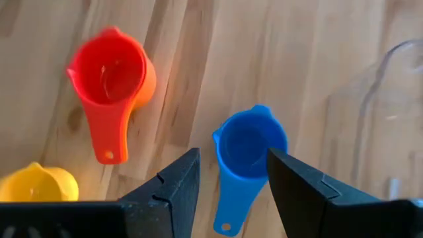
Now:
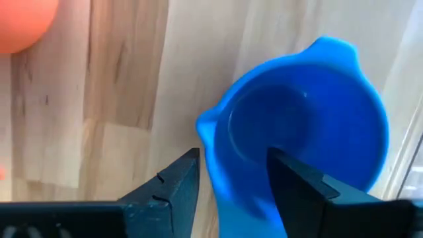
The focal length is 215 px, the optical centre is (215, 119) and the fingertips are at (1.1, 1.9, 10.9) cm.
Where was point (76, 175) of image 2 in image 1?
[145, 173]
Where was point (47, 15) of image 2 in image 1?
[149, 95]
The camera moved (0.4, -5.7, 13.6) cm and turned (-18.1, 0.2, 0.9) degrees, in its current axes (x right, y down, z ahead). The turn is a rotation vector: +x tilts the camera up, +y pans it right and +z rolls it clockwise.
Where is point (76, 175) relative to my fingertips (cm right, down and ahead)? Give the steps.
Match in image 1: (145, 173)
Lens distortion: small
Without the rotation = (145, 173) rotated by (18.1, -0.2, -0.9) degrees = (146, 105)
Disparity in x = 146 - 76 = 70 px
Pixels from centre = 146 - 215 = -69 px
Depth = (focal length * move right - pixels from centre * move ahead) / disparity = (215 * 0.4 - (-69) * 13.6) / 70 = (86 - (-938.4)) / 70 = 1024.4 / 70 = 14.6 cm
Right of the camera ≈ -9.6 cm
Down from the camera ≈ 3.8 cm
From the fingertips = (right, down, depth) - fingertips = (-9.6, 3.8, 14.6) - (1.1, 1.9, 10.9) = (-10.7, 1.9, 3.7) cm
Between the fingers? no
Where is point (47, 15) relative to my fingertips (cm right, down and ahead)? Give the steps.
Match in image 1: (149, 95)
Lens distortion: small
Without the rotation = (149, 95) rotated by (18.1, -0.2, -0.9) degrees = (141, 22)
Disparity in x = 141 - 47 = 94 px
Pixels from centre = 141 - 215 = -74 px
Depth = (focal length * move right - pixels from centre * move ahead) / disparity = (215 * 0.4 - (-74) * 13.6) / 94 = (86 - (-1006.4)) / 94 = 1092.4 / 94 = 11.6 cm
Right of the camera ≈ -9.2 cm
Down from the camera ≈ -5.7 cm
From the fingertips = (right, down, depth) - fingertips = (-9.2, -5.7, 11.6) - (1.1, 1.9, 10.9) = (-10.3, -7.6, 0.7) cm
Between the fingers? no
